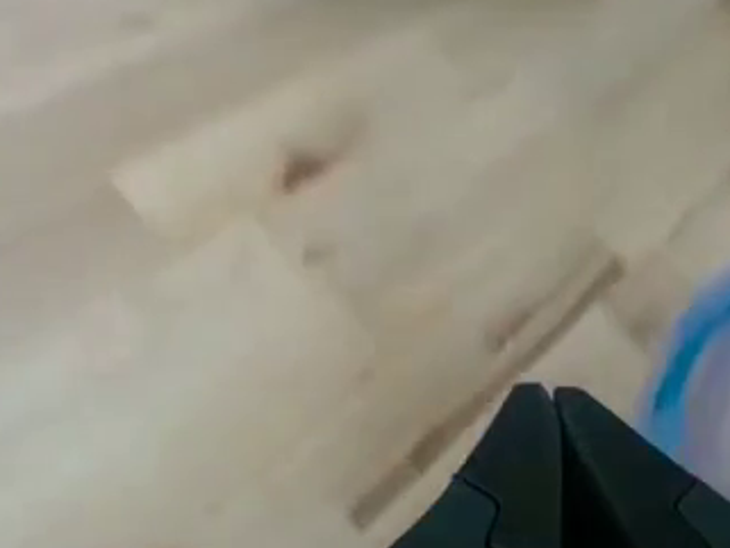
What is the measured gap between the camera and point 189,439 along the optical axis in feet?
0.937

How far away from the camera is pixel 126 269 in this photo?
306mm

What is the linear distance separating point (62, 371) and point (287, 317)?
0.275ft

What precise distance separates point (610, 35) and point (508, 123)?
117 millimetres

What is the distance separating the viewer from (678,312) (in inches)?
14.78

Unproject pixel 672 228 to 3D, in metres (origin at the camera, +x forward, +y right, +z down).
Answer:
(0.398, 0.174, -0.026)

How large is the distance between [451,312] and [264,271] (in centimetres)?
8.5

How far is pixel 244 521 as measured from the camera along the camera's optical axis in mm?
278

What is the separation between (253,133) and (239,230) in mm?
50

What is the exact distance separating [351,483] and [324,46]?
0.702ft

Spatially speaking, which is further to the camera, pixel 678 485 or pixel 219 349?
pixel 219 349

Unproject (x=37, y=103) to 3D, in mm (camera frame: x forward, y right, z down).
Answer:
(325, -130, -69)

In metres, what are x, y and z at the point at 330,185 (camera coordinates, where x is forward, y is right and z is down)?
(0.347, -0.014, -0.040)

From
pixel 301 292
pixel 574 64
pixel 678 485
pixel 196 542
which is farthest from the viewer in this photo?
pixel 574 64

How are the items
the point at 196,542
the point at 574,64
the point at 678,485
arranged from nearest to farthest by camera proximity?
the point at 678,485, the point at 196,542, the point at 574,64

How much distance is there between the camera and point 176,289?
30.8 cm

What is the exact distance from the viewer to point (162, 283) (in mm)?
307

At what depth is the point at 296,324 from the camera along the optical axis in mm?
315

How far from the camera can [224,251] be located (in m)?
0.320

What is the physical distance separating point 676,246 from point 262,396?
243mm

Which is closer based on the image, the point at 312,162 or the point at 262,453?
the point at 262,453

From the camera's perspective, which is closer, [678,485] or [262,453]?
[678,485]

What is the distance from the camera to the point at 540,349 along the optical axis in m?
0.342
